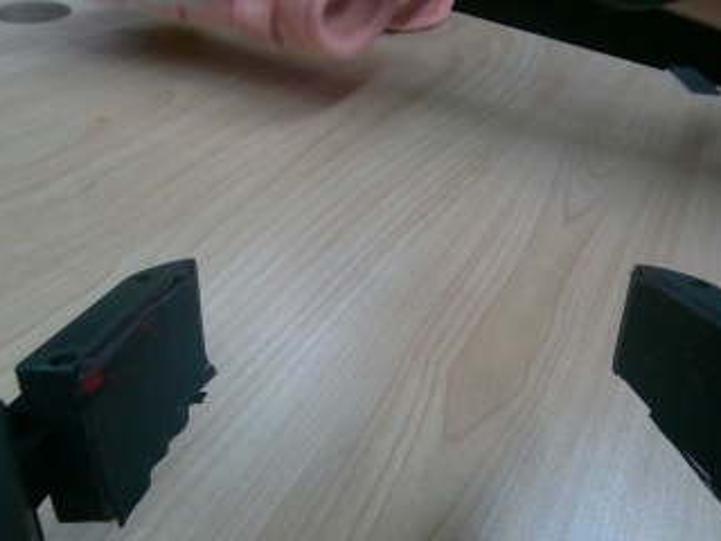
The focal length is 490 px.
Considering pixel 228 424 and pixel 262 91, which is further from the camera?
pixel 262 91

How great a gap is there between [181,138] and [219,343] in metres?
0.132

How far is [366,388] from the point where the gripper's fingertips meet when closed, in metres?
0.047

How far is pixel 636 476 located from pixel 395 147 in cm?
18.0

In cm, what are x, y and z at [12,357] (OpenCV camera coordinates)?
(-10.5, 2.6, 14.7)

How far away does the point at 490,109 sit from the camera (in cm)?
29.7

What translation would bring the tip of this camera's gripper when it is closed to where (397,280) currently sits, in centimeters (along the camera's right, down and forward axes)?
(0.3, -0.4, 7.1)

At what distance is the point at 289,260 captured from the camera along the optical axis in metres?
0.187

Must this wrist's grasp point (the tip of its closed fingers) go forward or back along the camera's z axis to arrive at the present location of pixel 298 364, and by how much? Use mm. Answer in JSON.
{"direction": "forward", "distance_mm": 40}

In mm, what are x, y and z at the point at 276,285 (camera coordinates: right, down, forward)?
(-30, 5, 177)

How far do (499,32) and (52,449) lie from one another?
0.433 metres

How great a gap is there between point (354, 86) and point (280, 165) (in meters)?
0.101

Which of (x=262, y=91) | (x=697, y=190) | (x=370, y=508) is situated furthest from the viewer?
(x=262, y=91)

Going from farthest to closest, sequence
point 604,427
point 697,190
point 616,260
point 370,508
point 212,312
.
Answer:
point 697,190 → point 616,260 → point 212,312 → point 604,427 → point 370,508

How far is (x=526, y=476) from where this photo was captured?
13.3 centimetres

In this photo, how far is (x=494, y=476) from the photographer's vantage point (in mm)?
133

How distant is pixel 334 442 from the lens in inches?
5.36

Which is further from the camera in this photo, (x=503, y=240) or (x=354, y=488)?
(x=503, y=240)

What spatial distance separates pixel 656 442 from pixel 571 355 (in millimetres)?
35

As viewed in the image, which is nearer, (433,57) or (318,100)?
(318,100)

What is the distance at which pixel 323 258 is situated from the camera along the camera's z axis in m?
0.190

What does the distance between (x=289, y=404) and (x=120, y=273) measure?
82 mm

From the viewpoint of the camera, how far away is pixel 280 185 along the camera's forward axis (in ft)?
0.726

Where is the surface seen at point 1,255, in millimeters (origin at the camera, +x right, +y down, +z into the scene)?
(-130, -5, 176)

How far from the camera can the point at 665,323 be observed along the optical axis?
8.2cm

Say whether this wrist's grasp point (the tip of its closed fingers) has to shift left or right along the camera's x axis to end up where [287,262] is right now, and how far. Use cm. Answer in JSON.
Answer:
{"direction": "left", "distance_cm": 3.8}

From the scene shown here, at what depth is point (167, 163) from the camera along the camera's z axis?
0.747 feet
